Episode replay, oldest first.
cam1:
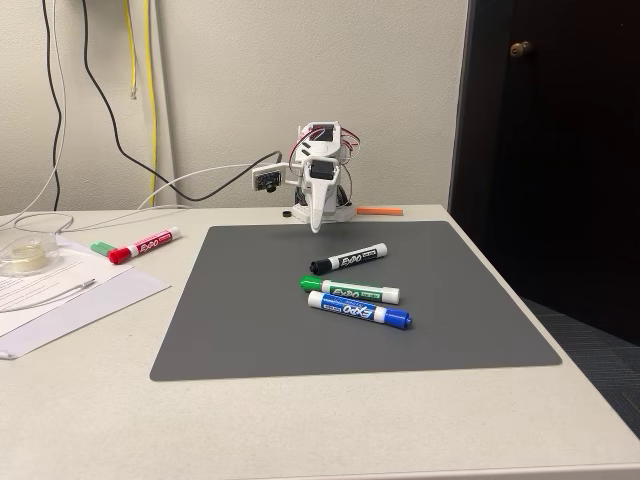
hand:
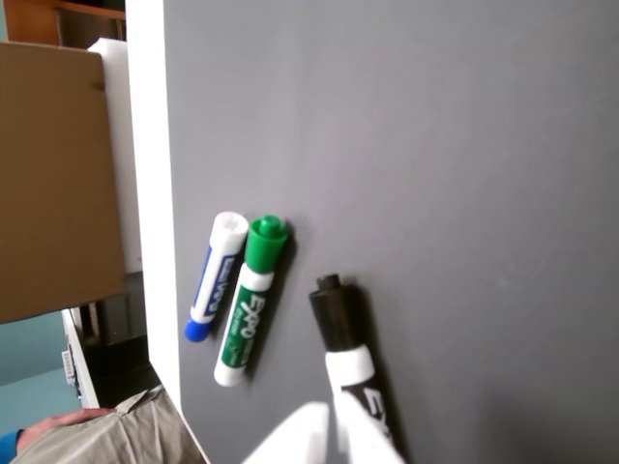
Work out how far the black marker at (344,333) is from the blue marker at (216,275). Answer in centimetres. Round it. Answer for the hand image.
11
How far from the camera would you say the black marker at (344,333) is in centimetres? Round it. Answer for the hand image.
12
